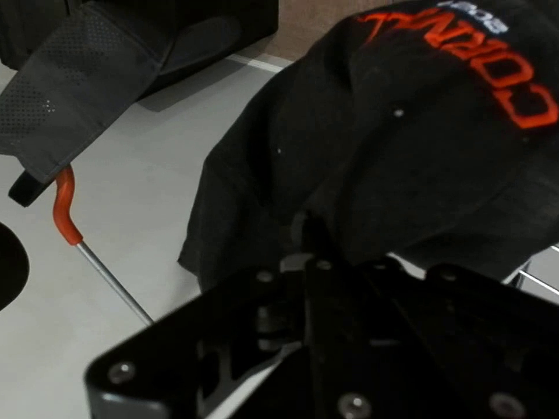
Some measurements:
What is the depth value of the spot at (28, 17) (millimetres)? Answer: It's roughly 1046 mm from the lens.
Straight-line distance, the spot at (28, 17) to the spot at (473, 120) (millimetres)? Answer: The distance is about 1242 mm.
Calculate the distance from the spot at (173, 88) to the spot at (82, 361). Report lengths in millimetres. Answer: 965 mm
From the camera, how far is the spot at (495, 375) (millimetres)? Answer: Around 78 mm.
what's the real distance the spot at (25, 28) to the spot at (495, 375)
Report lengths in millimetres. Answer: approx 1319 mm
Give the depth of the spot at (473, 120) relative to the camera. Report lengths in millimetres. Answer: Estimated at 124 mm.
